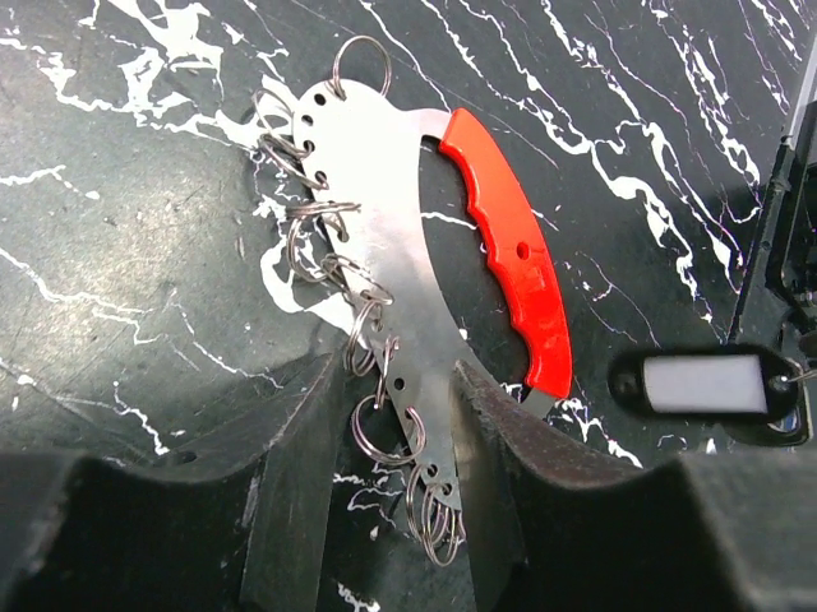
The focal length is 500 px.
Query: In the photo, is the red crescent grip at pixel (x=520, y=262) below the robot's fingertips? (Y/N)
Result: N.
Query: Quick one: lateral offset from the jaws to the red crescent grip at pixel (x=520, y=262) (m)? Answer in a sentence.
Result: The off-center distance of the red crescent grip at pixel (x=520, y=262) from the gripper centerline is 0.048m right.
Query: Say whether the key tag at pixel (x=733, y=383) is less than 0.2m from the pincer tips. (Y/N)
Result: Y.
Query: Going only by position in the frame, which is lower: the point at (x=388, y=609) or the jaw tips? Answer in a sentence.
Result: The point at (x=388, y=609) is lower in the frame.
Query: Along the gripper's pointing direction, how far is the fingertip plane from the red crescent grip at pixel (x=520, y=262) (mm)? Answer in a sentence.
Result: The red crescent grip at pixel (x=520, y=262) lies ahead of the gripper tips, along the gripper axis, by 56mm.
